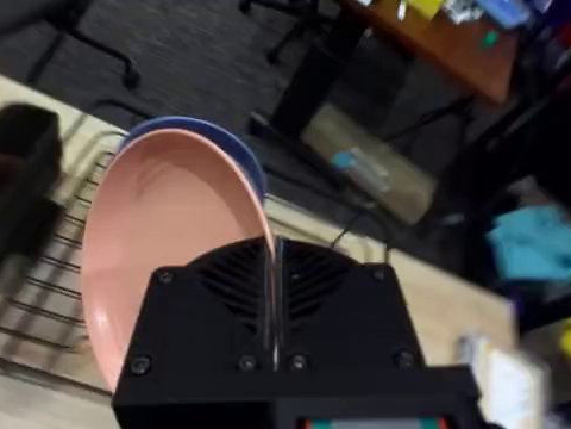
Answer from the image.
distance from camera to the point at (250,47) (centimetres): 211.7
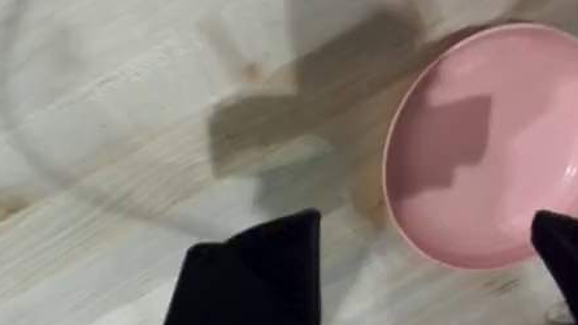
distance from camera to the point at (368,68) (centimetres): 31.3
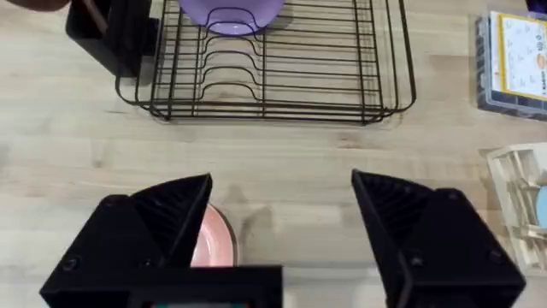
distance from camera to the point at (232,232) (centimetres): 44.8
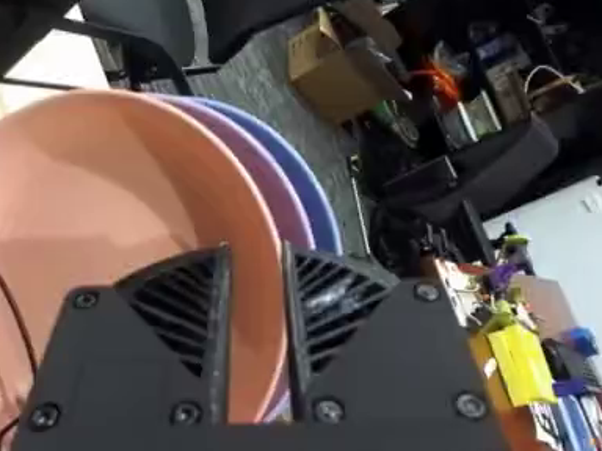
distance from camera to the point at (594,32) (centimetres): 290.1
